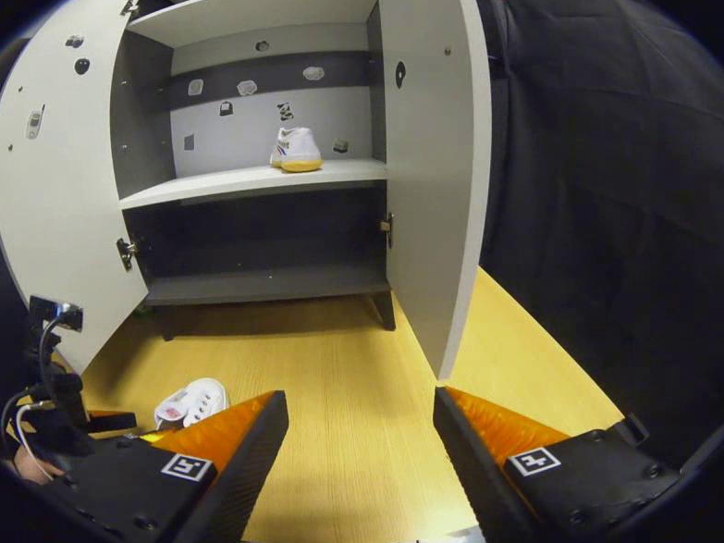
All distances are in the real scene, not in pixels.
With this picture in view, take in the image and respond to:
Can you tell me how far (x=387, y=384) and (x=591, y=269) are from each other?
28.61 inches

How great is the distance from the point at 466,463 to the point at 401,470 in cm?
28.5

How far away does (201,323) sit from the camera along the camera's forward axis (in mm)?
574

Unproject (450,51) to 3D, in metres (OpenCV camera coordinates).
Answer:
(0.070, -0.191, 0.156)

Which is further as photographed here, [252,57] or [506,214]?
[506,214]

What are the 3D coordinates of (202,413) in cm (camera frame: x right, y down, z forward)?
(-21.0, 21.5, 30.4)

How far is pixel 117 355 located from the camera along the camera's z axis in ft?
1.435

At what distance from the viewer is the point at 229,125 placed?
564 mm

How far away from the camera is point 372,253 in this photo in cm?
60.6

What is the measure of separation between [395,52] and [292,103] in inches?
15.01

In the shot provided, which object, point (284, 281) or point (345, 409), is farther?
point (284, 281)

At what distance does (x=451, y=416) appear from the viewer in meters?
0.112

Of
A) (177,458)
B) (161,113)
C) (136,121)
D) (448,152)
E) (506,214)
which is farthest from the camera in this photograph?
(506,214)

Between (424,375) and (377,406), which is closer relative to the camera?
(377,406)

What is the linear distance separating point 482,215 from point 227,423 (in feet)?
0.708

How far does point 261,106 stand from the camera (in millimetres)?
555

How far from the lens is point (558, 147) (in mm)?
697

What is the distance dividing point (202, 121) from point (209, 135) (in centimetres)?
4.7

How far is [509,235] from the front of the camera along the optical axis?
99.2 centimetres

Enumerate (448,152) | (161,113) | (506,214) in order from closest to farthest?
(448,152) → (161,113) → (506,214)

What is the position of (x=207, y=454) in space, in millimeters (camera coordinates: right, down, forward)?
(-55, 76, 75)

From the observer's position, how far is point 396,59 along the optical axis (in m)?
0.272

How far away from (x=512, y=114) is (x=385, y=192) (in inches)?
32.12
